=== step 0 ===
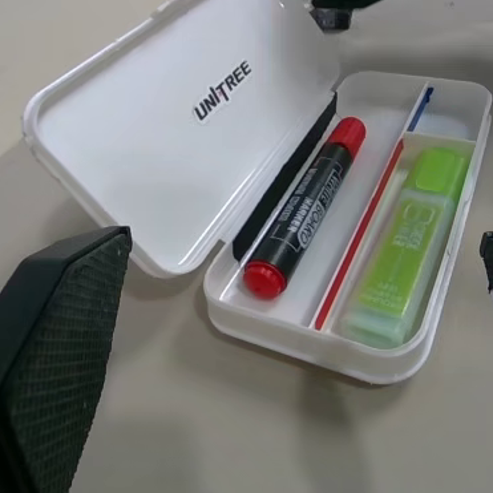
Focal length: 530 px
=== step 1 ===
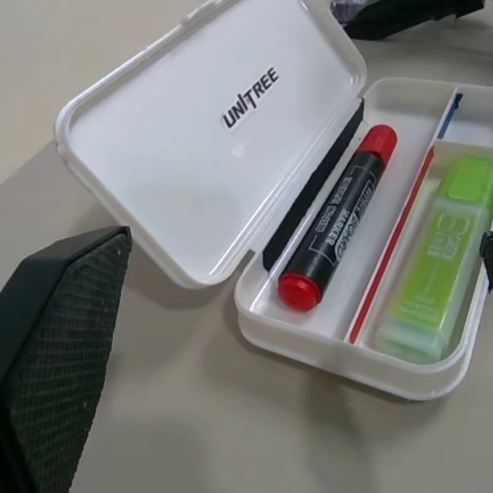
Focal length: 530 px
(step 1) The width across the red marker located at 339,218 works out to 17 mm.
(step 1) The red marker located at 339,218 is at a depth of 228 mm.
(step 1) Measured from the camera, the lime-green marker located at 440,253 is 206 mm away.
